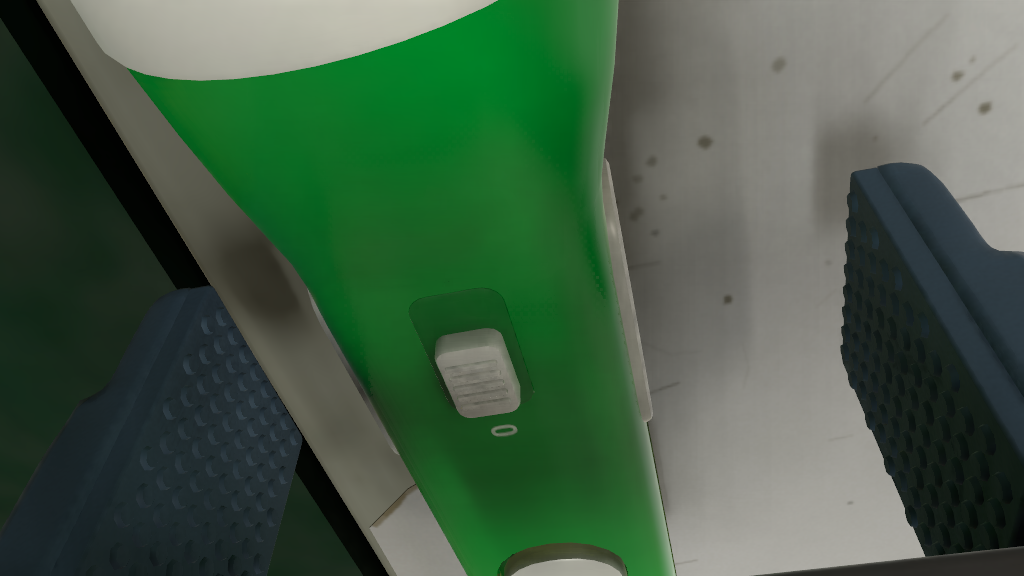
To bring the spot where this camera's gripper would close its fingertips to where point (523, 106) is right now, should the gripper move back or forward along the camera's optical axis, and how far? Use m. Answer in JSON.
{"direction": "back", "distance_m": 0.053}

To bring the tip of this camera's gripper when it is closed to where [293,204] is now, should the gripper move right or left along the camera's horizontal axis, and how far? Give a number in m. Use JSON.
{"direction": "left", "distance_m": 0.027}

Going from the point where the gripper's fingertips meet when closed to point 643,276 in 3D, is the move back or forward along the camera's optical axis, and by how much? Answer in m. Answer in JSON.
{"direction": "forward", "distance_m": 0.023}

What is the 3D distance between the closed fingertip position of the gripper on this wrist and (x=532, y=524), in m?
0.036

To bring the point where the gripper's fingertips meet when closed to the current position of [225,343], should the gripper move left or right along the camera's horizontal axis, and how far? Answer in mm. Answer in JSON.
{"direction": "left", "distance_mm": 48}

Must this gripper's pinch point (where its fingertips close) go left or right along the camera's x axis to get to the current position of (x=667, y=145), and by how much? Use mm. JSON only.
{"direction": "right", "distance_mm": 22}

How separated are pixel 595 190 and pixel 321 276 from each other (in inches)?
1.37

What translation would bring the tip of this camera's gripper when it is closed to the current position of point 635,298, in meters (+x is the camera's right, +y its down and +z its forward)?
(0.020, -0.004, 0.026)

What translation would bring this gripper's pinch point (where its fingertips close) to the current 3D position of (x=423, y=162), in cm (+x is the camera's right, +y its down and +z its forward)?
(-1.3, -1.8, -5.3)

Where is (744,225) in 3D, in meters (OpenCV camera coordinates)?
(0.042, -0.011, 0.147)

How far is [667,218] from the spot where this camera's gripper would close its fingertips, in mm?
33

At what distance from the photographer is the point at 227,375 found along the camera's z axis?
4.98 inches

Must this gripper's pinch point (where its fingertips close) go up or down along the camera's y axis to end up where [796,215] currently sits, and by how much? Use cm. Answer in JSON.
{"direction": "up", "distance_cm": 1.8}

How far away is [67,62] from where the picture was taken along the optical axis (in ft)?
0.450

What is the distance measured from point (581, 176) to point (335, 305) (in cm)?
3.6

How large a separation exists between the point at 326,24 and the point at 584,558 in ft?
0.370

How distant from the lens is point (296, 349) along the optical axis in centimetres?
16.7

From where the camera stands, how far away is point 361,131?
7.4 cm

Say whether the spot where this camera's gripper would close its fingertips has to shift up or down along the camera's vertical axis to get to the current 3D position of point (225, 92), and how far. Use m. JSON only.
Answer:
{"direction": "up", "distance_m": 0.023}

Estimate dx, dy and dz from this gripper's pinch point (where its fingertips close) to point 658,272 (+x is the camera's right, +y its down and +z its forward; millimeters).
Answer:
(23, -8, 22)
